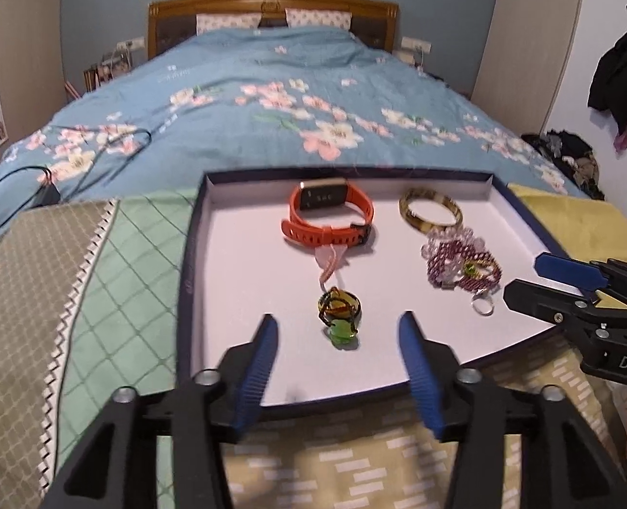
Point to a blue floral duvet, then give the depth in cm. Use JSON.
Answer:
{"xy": [262, 107], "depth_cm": 52.6}

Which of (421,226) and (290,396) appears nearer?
(290,396)

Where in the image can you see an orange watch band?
(330, 218)

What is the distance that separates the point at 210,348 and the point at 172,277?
0.205ft

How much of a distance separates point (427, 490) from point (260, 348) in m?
0.113

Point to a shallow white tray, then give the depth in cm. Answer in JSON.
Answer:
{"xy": [238, 300], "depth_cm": 18.0}

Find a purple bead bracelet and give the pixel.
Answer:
[460, 266]

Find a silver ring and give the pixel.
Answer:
[482,306]

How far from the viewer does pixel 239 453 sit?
117mm

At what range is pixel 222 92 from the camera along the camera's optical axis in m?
0.591

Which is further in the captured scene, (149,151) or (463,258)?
(149,151)

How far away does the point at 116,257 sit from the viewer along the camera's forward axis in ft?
0.638

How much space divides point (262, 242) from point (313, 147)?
28.7 cm

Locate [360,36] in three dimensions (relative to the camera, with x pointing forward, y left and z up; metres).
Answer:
(1.653, -0.299, 1.517)

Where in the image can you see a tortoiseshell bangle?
(431,216)

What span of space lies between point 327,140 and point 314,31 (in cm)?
149.0

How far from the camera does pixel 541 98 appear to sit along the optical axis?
1349 mm

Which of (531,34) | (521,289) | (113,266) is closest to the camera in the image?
(521,289)

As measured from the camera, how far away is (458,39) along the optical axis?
1741mm

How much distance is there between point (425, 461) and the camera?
0.116 meters

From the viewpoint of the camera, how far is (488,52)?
172.9 cm

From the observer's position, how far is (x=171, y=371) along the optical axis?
142 millimetres

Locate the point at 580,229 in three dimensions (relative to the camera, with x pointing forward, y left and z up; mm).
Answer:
(276, -354, 30)
